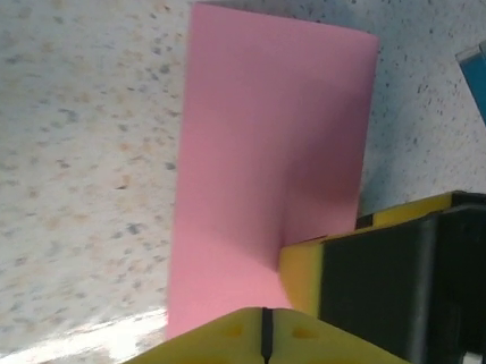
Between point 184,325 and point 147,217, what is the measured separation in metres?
0.049

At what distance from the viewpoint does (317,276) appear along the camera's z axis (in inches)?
5.96

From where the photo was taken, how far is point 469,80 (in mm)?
158

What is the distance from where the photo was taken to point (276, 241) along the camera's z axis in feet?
0.631

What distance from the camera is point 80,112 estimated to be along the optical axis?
14.2 cm

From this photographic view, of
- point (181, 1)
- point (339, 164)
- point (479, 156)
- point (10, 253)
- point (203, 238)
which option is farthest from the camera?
point (479, 156)

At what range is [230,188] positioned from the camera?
0.590ft

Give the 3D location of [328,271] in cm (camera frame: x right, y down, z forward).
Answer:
(2.9, 3.0, 14.9)

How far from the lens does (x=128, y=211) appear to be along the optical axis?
0.159m

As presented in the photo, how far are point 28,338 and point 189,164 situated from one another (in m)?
0.079

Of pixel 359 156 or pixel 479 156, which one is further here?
pixel 479 156

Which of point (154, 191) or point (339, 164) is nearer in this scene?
point (154, 191)

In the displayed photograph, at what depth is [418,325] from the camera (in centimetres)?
13.3

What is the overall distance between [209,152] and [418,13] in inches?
6.51

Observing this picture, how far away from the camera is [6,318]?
139 mm

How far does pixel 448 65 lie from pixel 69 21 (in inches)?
9.59

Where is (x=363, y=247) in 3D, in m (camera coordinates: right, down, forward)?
(0.039, 0.021, 0.142)
